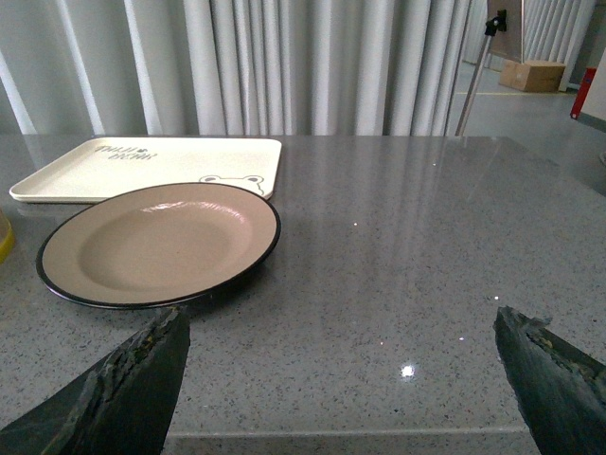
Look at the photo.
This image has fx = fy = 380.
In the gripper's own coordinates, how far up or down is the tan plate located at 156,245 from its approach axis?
14.2 centimetres down.

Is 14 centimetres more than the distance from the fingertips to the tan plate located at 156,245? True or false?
False.

